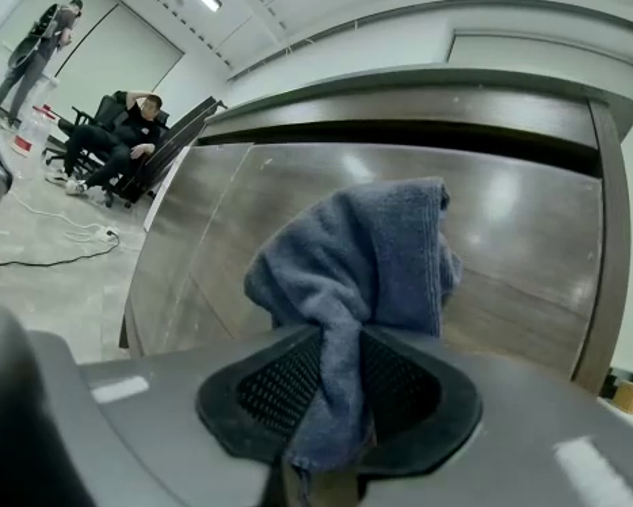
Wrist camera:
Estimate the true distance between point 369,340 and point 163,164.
2.863 metres

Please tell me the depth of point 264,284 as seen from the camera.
0.126 metres

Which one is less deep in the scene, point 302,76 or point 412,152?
point 412,152

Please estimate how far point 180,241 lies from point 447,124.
0.376 metres

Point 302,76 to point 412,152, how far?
1.933 metres

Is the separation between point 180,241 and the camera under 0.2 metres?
no

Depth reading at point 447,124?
0.104 metres

